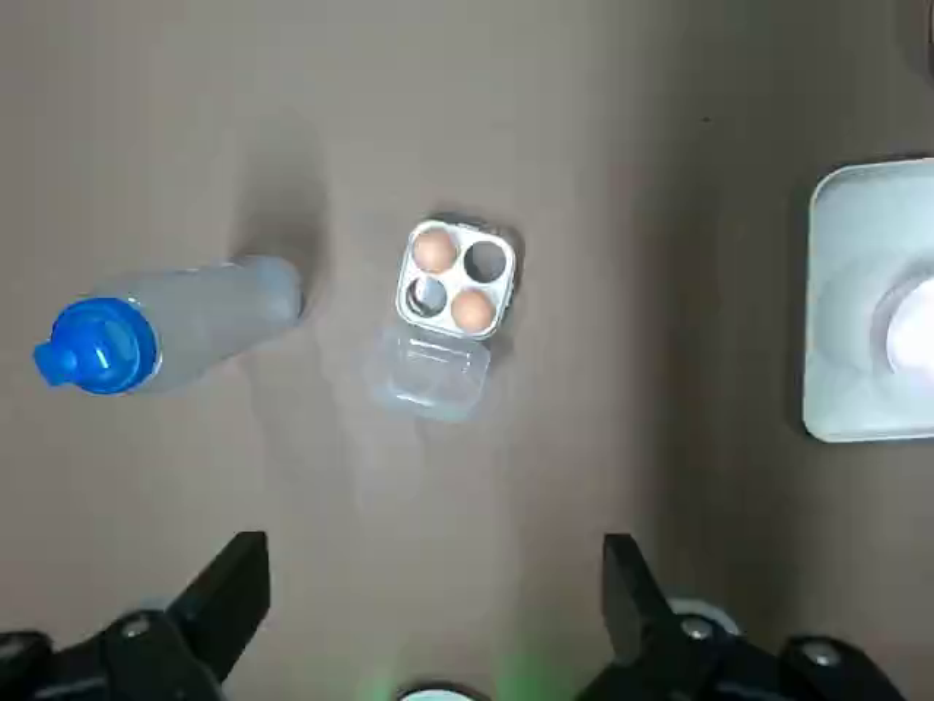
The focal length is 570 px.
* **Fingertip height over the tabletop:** 434 mm
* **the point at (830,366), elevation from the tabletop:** 0 mm
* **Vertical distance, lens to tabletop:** 574 mm
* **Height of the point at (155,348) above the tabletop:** 231 mm
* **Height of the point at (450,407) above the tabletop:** 31 mm
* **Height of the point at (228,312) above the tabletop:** 146 mm
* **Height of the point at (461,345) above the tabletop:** 28 mm
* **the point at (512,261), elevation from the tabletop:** 27 mm
